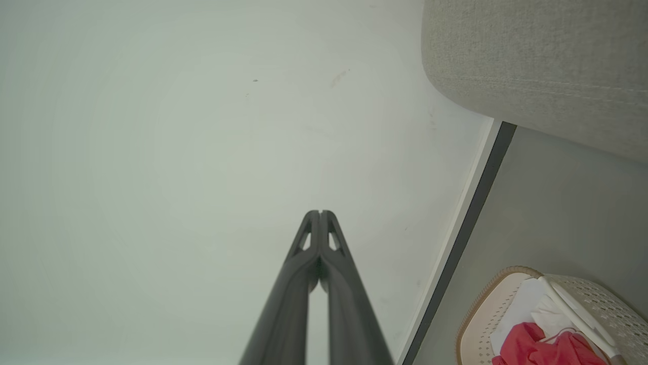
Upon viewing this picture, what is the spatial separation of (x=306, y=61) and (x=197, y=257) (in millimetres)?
562

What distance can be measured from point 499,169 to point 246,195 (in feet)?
2.076

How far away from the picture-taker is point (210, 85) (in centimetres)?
49.0

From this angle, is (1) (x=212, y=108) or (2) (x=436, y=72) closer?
(2) (x=436, y=72)

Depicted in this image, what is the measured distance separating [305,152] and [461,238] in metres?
0.496

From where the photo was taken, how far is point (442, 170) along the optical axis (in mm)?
595

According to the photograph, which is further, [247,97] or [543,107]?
[247,97]

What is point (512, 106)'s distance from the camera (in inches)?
9.07

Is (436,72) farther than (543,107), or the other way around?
(436,72)

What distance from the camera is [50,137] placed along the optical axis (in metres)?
0.507

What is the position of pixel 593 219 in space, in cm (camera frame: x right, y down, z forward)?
(46.8, 3.1, 39.4)

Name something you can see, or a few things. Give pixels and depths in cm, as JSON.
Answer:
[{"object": "seat", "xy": [536, 66], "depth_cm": 17.6}, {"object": "basket", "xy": [481, 315], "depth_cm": 45.4}, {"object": "clothing", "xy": [531, 350], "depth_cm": 35.9}]

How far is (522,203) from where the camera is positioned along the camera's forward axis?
53.8cm

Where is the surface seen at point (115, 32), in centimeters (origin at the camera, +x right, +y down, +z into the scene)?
(-38.1, -31.5, 43.7)

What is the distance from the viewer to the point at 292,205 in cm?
61.8

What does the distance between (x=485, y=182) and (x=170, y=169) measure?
0.758 meters

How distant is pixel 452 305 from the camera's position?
751 millimetres

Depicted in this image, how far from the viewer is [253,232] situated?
64.9 cm
